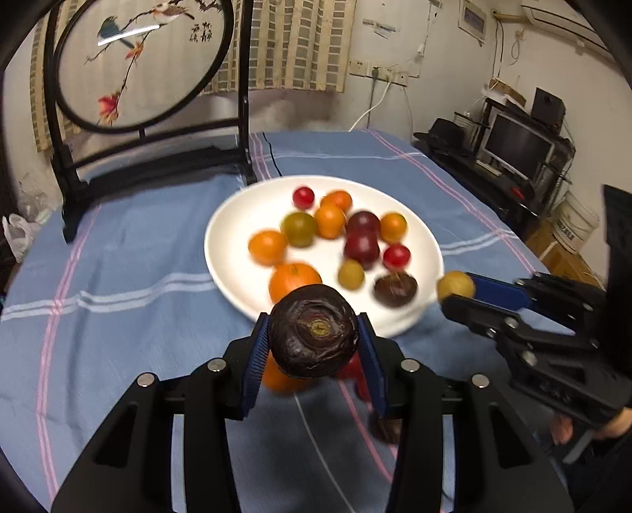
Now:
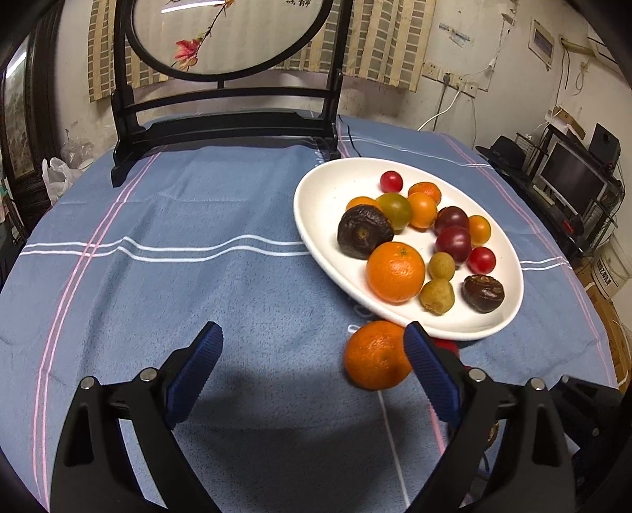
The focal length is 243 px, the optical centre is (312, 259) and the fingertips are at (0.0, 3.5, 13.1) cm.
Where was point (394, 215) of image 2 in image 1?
[296, 234]
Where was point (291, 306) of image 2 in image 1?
[213, 330]
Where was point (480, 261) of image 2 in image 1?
[393, 258]
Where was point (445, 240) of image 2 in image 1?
[351, 246]
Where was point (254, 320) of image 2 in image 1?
[184, 347]
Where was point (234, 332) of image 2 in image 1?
[171, 359]
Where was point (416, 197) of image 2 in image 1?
[321, 210]
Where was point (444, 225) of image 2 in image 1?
[352, 231]
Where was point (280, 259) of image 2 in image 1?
[202, 292]
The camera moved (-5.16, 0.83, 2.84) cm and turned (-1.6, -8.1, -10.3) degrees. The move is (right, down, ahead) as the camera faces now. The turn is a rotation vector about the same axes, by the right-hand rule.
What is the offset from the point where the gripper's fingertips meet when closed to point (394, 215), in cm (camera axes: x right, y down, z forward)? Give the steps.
Match in image 1: (296, 234)
Lens distortion: small
Without the rotation = (296, 234) rotated by (1.6, 8.1, 10.3) degrees = (336, 228)
Disparity in x = 336 - 394 = -58 px
Pixels from centre = 336 - 312 = 24 px
Depth = (focal length × move right - pixels from centre × move ahead) / disparity = (243 × (-5.16) - 24 × 2.84) / (-58) = (-1253.88 - 68.16) / (-58) = -1322.04 / (-58) = 22.8 cm
Right of the camera ≈ 8.0 cm
Down from the camera ≈ -4.3 cm
Offset = (right, down, depth) - fingertips = (8.0, -4.3, 22.8) - (0.0, 3.5, 13.1) = (8.0, -7.8, 9.7) cm
Between the fingers? no
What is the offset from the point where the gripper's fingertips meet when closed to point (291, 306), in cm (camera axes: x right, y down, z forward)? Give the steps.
Match in image 1: (213, 330)
Lens distortion: too large to triangulate
Estimated depth ≈ 17.4 cm
Right of the camera = (x - centre x) × depth / focal length = (291 - 312) × 17.4 / 243 = -1.5 cm
Down from the camera = (y - centre y) × depth / focal length = (306 - 259) × 17.4 / 243 = 3.4 cm
Offset = (right, down, depth) - fingertips = (-1.5, 3.4, 17.4) - (0.0, 3.5, 13.1) = (-1.5, -0.1, 4.3) cm
Between the fingers? no
